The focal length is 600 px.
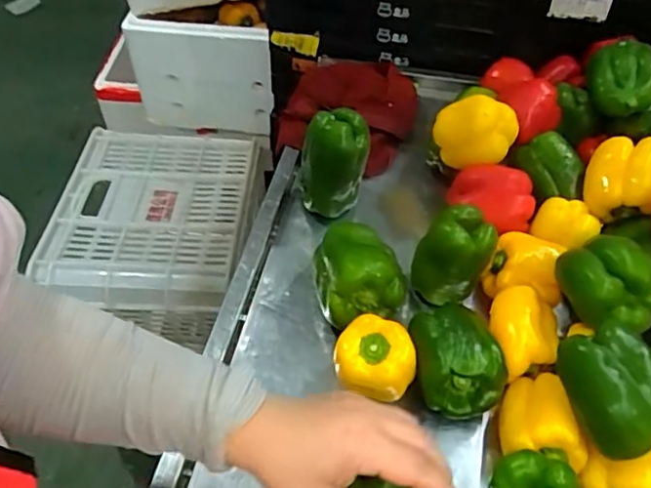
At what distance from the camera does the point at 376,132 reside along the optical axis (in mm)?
806

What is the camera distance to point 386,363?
21.09 inches

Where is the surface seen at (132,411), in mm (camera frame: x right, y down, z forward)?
(-120, 104, 376)

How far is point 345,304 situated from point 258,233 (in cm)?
15.7

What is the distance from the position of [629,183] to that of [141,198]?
0.813 m

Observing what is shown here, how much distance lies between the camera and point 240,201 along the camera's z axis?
3.612 feet

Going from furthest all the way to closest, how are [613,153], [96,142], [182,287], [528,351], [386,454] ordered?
1. [96,142]
2. [182,287]
3. [613,153]
4. [528,351]
5. [386,454]

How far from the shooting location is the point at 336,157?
2.231 ft

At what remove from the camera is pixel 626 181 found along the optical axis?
24.89 inches

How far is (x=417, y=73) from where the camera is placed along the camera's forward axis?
3.031 ft

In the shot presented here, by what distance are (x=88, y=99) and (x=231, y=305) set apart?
2089 mm

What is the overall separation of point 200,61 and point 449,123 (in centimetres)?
72.4

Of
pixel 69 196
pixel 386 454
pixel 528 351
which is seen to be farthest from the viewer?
pixel 69 196

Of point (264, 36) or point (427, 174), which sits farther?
point (264, 36)

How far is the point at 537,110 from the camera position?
2.377ft

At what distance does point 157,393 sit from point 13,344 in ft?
0.300

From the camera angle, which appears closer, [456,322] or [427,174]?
[456,322]

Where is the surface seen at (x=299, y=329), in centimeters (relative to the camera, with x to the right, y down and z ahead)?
(-2.8, 9.0, 63.2)

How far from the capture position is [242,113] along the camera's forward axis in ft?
4.367

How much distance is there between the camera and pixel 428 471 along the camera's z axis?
0.370m

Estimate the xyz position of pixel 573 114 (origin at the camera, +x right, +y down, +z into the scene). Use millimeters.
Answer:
(315, -164, 758)

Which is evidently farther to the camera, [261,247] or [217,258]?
[217,258]

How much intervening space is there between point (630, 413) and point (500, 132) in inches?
13.62
